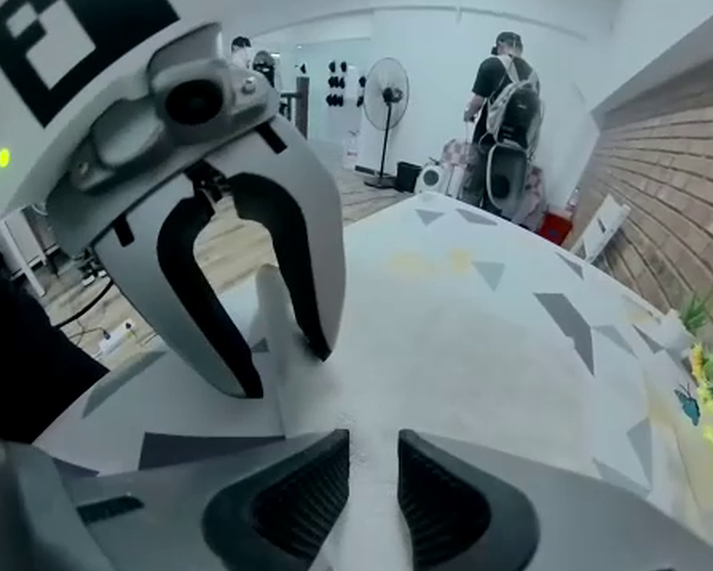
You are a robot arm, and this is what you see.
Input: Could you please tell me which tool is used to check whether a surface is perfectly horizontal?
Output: A spirit level.
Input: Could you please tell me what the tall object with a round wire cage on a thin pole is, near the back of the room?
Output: It is a standing fan.
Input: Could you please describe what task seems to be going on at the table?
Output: Two grippers are being held over a table with a pattern of grey shapes, perhaps about to handle something, though the exact task isn't clear.
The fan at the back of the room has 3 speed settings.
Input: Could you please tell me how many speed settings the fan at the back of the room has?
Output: The fan has 3 speed settings.
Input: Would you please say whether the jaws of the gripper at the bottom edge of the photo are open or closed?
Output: They are open.
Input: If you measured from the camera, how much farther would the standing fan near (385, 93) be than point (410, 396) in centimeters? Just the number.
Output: 226.9
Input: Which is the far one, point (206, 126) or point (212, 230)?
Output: point (212, 230)
